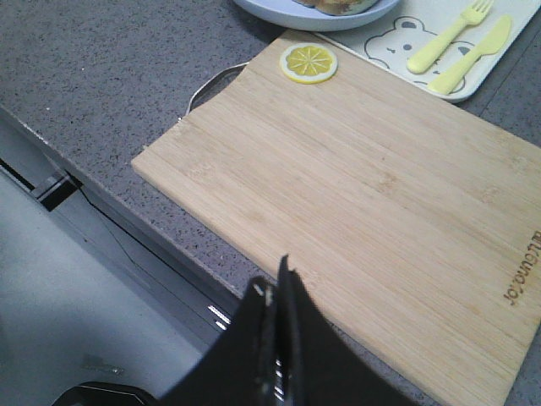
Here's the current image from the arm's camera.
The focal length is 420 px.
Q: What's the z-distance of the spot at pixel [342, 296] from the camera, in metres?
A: 0.302 metres.
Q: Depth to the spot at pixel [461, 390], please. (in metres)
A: 0.270 metres.
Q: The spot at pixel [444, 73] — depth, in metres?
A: 0.433 metres.
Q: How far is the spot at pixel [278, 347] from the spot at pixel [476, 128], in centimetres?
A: 35.5 centimetres.
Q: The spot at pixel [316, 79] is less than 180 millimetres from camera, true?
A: No.
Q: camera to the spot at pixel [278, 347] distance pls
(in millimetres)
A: 98 millimetres.
